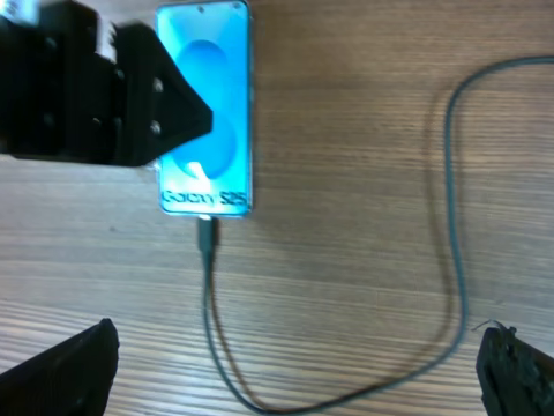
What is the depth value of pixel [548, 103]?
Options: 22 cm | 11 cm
22 cm
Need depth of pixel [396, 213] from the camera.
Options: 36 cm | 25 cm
25 cm
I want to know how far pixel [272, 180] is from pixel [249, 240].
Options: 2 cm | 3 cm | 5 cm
5 cm
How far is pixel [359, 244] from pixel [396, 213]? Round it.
3 cm.
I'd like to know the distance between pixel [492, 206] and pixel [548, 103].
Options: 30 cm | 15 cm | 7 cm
7 cm
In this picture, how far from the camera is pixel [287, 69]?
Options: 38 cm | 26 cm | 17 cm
26 cm
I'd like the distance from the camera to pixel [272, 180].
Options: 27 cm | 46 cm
27 cm
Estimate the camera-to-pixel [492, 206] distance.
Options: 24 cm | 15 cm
24 cm
